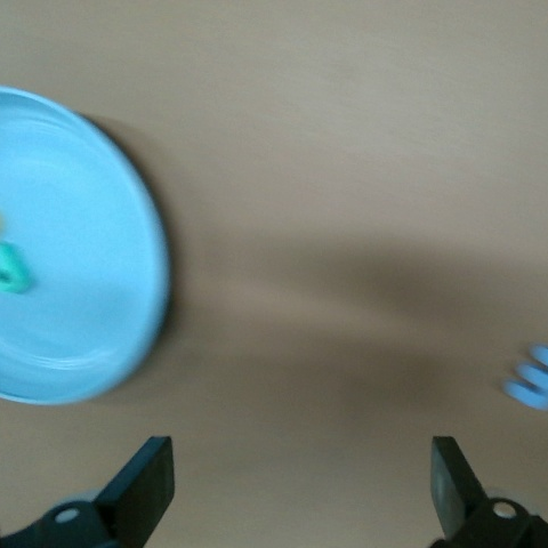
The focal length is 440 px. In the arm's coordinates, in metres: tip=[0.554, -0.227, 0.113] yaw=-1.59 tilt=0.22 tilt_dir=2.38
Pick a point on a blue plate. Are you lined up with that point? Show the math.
Blue plate: pixel (55, 341)
Going straight down, the gripper lands at: (342, 331)
Error right in the picture ≈ -0.198 m
Error up in the picture ≈ -0.012 m
Picture right, in the arm's axes = (cos(yaw), sin(yaw)) = (cos(-1.59), sin(-1.59)) = (-0.019, -1.000)
Picture up, in the arm's axes = (-sin(yaw), cos(yaw)) = (1.000, -0.019)
Move = error right × picture right + error up × picture up = -0.198 × (-0.019, -1.000) + (-0.012) × (1.000, -0.019) = (-0.008, 0.198) m
Target = tip + move = (0.554, -0.227) + (-0.008, 0.198) = (0.546, -0.029) m
Distance to move = √((-0.008)² + 0.198²) = 0.198 m
Lined up (within 0.02 m)? 0.198 ≥ 0.02, so no
